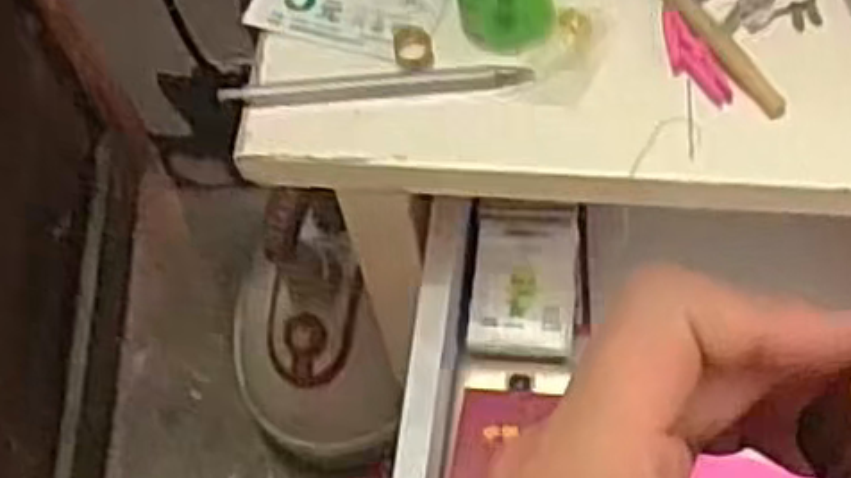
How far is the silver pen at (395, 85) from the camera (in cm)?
55.4
